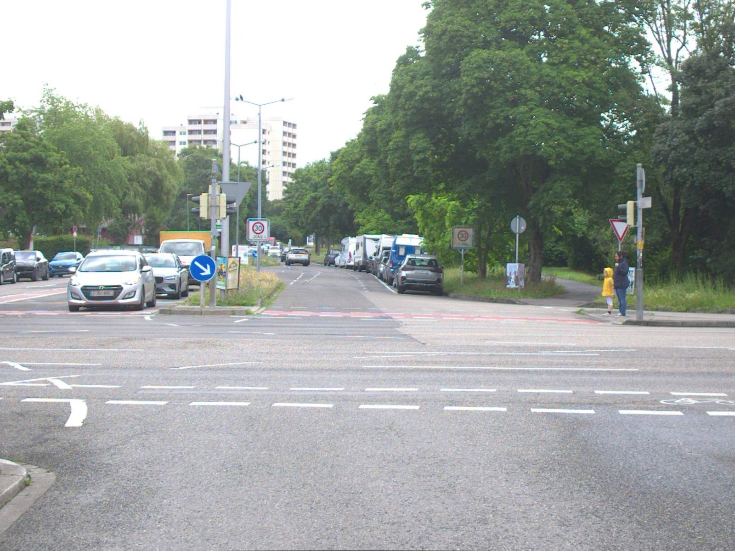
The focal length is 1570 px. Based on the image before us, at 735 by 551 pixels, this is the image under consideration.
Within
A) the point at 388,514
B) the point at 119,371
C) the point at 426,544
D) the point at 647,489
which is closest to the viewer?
the point at 426,544

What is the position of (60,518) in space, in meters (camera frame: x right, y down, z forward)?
(-1.61, 1.27, 8.23)

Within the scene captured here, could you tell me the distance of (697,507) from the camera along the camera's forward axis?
8506mm

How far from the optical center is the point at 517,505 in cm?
857

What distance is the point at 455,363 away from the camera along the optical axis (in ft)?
62.8

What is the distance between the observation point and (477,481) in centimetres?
932

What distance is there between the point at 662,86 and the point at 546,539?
51510 mm

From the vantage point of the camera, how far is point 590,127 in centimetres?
5513

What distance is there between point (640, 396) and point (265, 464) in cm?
538

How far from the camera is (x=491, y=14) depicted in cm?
5909

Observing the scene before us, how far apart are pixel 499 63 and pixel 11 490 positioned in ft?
156

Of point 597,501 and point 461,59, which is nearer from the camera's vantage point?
point 597,501

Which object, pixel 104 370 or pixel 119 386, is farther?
pixel 104 370

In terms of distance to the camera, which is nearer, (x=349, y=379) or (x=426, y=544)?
(x=426, y=544)

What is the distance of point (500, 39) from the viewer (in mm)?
56554

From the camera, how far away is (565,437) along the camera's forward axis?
1129 centimetres

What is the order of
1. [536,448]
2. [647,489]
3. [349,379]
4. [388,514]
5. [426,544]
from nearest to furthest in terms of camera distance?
[426,544] → [388,514] → [647,489] → [536,448] → [349,379]

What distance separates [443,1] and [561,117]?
9.50m

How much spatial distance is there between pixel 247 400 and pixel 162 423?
1.81 m

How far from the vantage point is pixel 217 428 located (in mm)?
11530

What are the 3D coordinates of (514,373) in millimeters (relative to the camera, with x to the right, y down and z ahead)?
(1623, 1085, 17443)

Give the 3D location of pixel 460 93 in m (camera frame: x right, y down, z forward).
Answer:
(3.38, -6.54, 56.98)

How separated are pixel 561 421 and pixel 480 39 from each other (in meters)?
45.4
